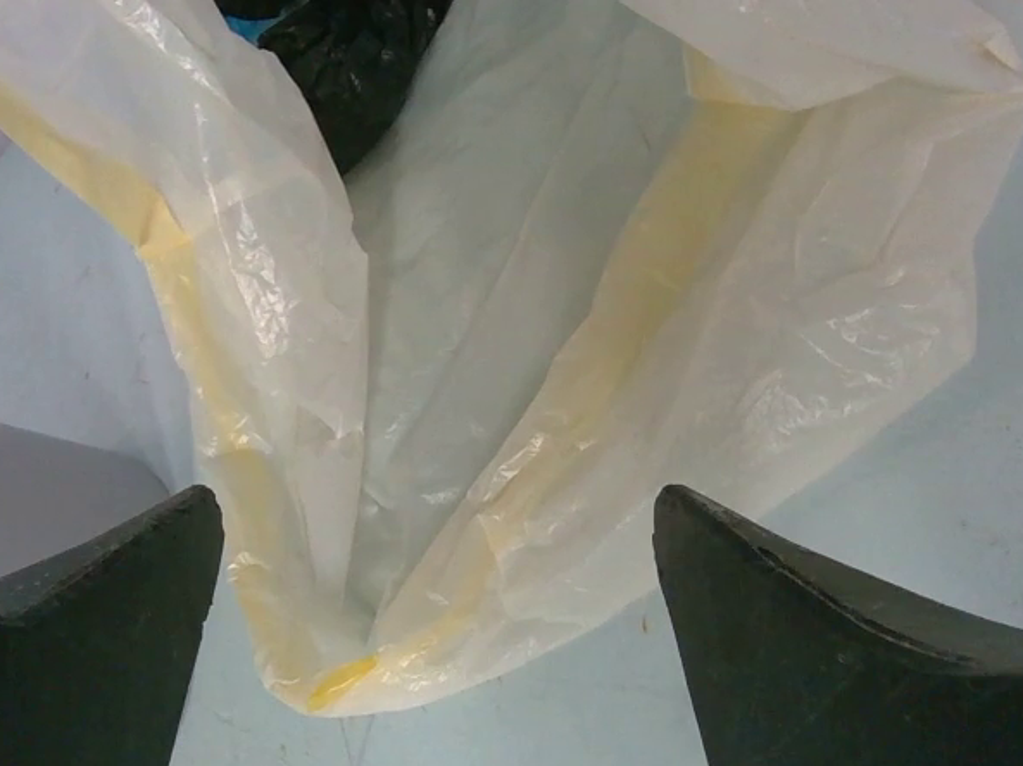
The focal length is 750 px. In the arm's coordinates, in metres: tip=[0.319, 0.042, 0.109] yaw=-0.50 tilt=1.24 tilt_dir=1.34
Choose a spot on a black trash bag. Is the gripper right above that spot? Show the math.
Black trash bag: at (347, 43)
Where the gripper would land: (611, 532)
Gap right in the image ≈ -0.091 m
Gap up in the image ≈ 0.201 m
Image right, in the arm's axes = (cos(yaw), sin(yaw)) = (cos(-0.50), sin(-0.50)) = (0.878, -0.479)
Image up, in the arm's axes = (-sin(yaw), cos(yaw)) = (0.479, 0.878)
Move = gap right * image right + gap up * image up = -0.091 * (0.878, -0.479) + 0.201 * (0.479, 0.878) = (0.016, 0.220) m
Target = tip + move = (0.319, 0.042) + (0.016, 0.220) = (0.335, 0.262) m
Distance to move = sqrt(0.016^2 + 0.220^2) = 0.221 m
Lined up (within 0.02 m)? 0.221 >= 0.02, so no
